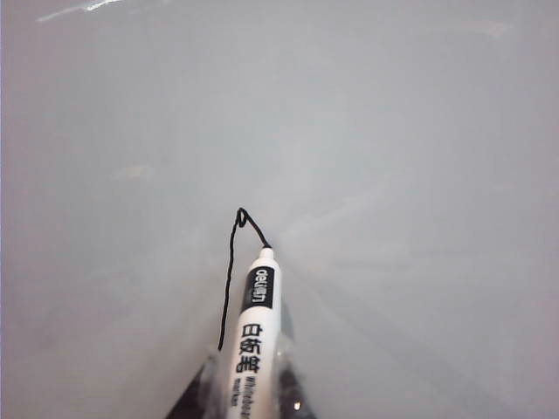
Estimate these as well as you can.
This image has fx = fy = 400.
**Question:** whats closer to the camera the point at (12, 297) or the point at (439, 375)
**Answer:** The point at (439, 375).

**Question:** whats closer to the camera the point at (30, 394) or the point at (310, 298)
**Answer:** The point at (310, 298).

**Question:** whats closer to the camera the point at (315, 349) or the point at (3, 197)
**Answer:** The point at (315, 349).

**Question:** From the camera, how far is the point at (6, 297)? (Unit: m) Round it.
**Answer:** 0.25 m.

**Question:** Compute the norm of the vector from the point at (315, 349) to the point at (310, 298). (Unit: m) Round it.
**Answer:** 0.03 m.

